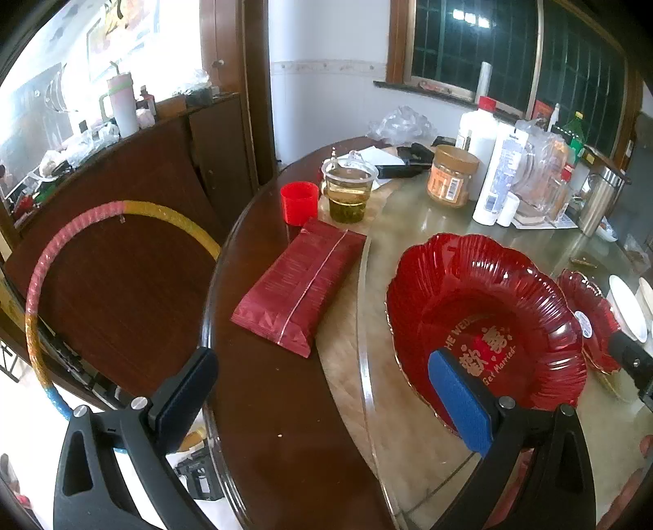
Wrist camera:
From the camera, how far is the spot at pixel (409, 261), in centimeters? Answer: 19.0 centimeters
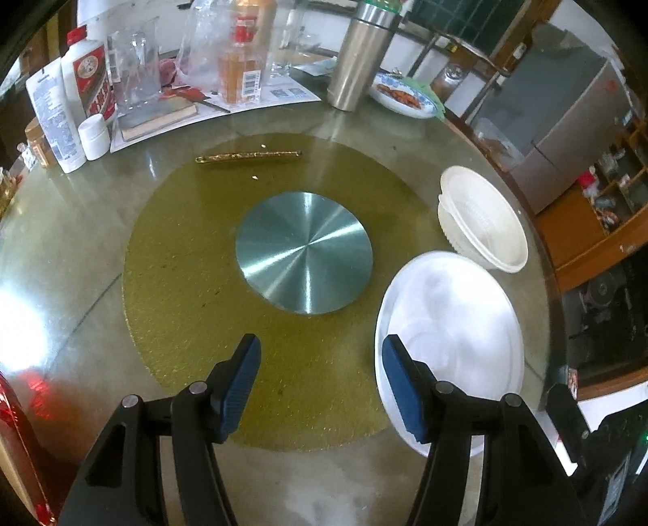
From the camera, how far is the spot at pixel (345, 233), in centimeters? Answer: 22.0 centimeters
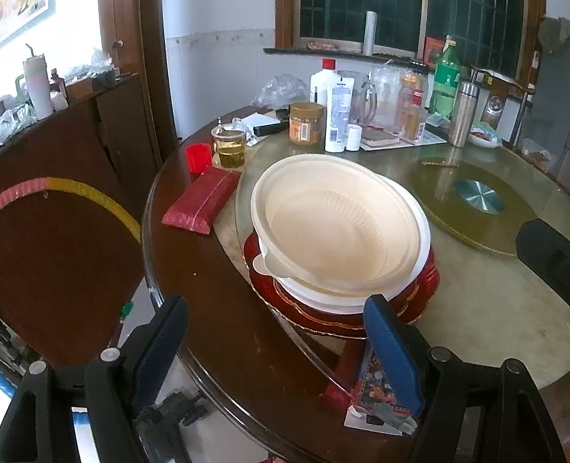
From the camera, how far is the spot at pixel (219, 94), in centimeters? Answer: 168.4 centimeters
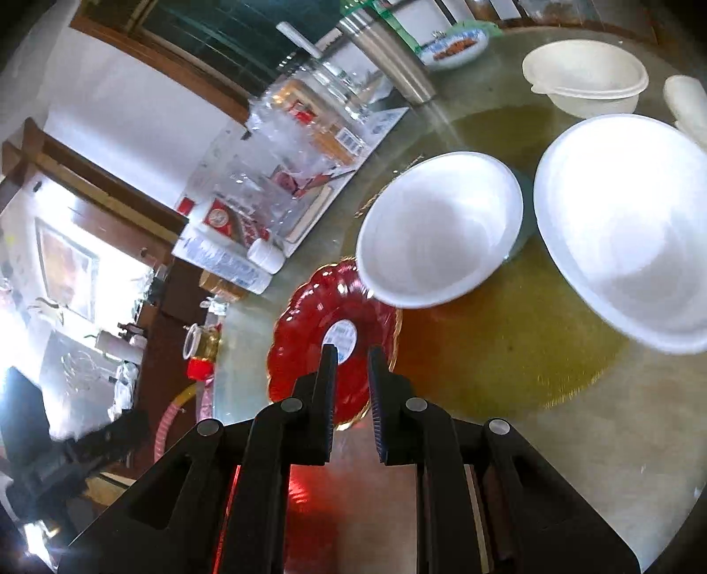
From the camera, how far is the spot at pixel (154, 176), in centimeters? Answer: 134.6 centimeters
